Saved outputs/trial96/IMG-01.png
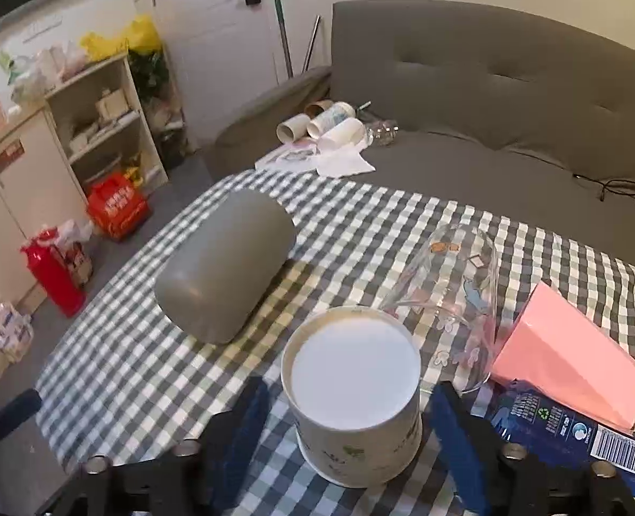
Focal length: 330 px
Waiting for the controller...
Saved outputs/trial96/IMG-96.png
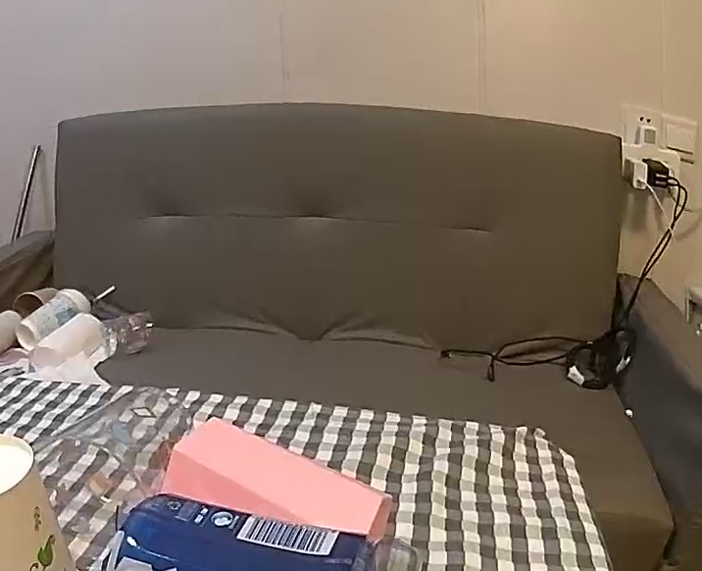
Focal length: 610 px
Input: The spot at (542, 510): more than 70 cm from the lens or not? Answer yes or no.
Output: no
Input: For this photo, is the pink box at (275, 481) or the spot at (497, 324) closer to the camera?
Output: the pink box at (275, 481)
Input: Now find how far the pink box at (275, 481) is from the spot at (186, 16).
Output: 120.2 cm
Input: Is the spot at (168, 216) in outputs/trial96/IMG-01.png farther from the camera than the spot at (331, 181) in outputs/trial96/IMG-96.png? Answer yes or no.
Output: yes
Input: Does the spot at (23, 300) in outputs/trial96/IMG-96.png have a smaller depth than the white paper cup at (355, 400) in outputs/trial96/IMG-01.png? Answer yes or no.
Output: no
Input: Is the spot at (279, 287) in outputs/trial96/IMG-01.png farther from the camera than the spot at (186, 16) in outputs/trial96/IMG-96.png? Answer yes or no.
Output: no
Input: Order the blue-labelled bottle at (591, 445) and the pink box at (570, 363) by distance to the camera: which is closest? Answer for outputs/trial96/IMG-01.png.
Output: the blue-labelled bottle
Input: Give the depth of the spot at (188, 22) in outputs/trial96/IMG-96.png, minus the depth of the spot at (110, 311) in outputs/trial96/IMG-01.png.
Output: 92.6 cm
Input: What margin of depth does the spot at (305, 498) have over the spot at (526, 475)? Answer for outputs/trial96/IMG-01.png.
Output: 9.2 cm
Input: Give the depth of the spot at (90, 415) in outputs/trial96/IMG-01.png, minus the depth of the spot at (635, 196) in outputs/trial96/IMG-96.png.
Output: -96.2 cm
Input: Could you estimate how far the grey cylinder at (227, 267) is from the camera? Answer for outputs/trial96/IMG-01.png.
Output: 20.4 cm
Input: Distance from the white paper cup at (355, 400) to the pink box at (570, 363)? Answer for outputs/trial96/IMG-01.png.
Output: 11.3 cm
